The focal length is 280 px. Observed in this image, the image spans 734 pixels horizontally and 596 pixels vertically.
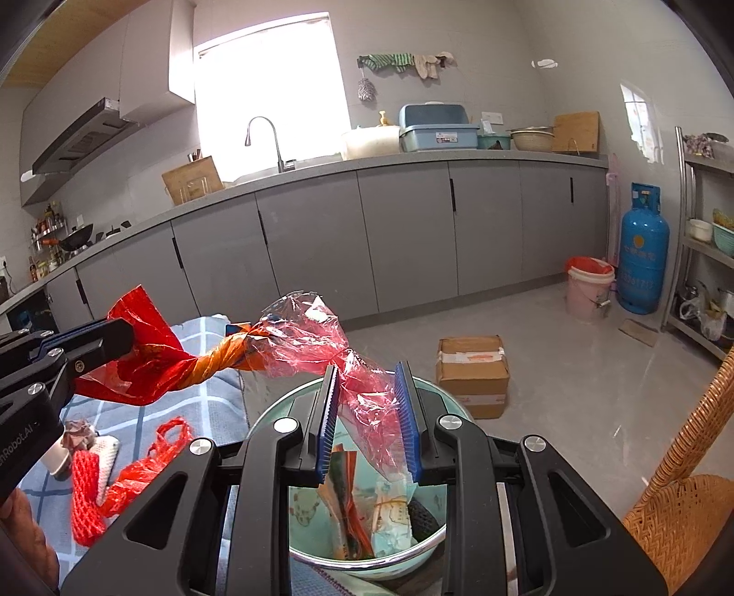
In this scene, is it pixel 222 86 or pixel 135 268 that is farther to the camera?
pixel 222 86

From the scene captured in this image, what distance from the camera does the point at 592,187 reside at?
3.905 ft

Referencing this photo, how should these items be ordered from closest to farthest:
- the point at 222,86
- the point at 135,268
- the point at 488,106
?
the point at 135,268 → the point at 222,86 → the point at 488,106

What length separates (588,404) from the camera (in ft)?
2.177

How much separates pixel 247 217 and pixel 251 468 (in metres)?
1.168

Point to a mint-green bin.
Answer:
(367,557)

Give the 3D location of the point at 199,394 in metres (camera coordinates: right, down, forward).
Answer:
(-0.205, 0.117, 0.299)

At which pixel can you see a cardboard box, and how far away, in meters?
(472, 373), 0.727 meters

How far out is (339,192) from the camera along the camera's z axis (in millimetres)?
1081

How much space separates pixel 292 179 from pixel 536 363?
3.892 ft

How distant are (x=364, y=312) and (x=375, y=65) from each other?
1477 millimetres

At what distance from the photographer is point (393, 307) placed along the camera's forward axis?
1324mm

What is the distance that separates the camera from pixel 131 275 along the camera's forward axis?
1057mm

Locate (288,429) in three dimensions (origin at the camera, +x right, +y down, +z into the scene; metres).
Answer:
(-0.022, 0.038, 0.074)

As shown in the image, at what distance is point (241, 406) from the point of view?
0.328 metres

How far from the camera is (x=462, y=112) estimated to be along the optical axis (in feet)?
4.194

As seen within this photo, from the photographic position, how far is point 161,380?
0.113m

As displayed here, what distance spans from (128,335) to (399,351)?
1.115 m

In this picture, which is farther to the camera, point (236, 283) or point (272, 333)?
point (236, 283)
